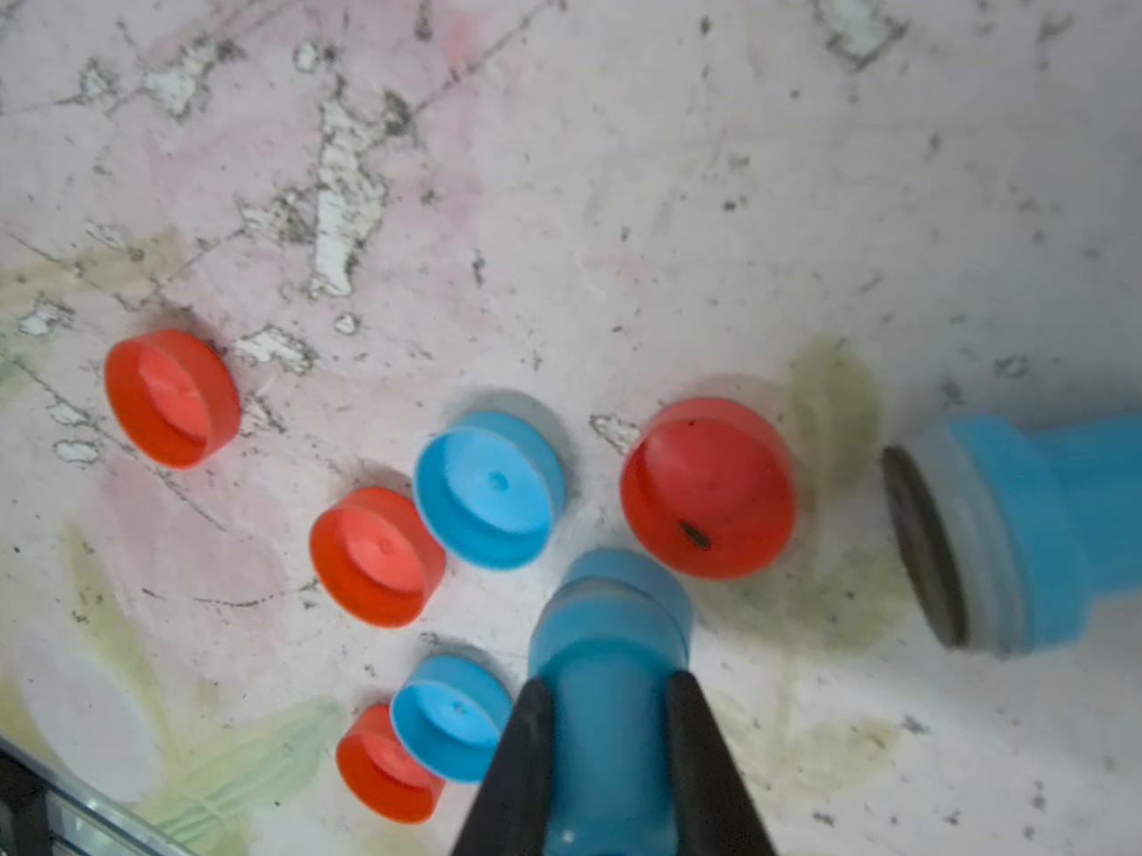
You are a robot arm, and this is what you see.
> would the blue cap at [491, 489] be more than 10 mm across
Yep.
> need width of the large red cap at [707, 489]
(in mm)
27
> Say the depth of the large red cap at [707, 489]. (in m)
0.096
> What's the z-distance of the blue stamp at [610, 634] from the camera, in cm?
9.4
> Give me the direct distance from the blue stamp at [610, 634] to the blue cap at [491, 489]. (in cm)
3.2
